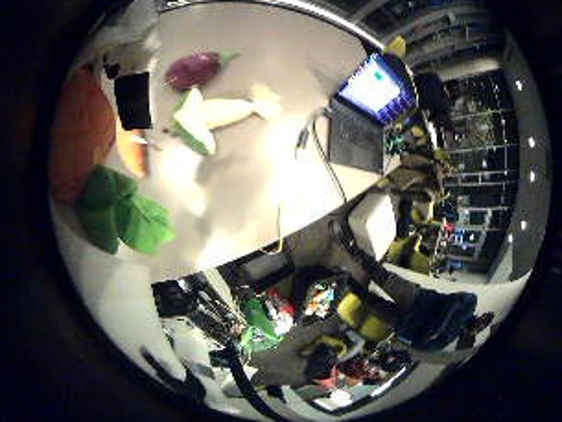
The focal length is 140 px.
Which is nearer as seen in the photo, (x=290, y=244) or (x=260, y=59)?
(x=260, y=59)

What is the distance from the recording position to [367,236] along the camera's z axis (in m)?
1.18

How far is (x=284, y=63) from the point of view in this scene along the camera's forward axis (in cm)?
28.0

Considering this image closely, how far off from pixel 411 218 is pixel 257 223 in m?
2.74

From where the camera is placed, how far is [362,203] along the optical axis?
1.33 m

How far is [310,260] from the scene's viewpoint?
1.30 m

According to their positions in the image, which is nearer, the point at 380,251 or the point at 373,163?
the point at 373,163

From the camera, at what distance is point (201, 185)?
0.985 feet

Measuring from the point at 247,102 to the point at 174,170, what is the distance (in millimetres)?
240

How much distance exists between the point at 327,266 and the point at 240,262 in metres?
0.88

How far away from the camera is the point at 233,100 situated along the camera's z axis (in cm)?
23.8

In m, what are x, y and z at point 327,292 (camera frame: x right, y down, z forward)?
(0.375, 0.740, 1.138)

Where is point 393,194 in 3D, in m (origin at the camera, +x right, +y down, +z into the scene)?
(1.457, -0.126, 1.453)

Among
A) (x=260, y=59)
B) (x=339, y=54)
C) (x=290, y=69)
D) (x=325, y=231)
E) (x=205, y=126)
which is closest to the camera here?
(x=205, y=126)

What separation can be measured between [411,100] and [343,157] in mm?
438

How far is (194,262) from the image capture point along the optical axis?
328mm

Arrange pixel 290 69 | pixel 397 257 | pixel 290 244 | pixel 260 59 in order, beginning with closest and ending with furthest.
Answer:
pixel 260 59
pixel 290 69
pixel 290 244
pixel 397 257

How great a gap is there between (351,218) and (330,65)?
1.27 metres

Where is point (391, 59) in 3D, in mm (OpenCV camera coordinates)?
(1213, -1559, 561)

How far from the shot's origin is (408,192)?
3.908ft

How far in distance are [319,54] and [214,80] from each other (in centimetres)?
45.1

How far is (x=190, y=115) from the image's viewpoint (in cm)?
20.7
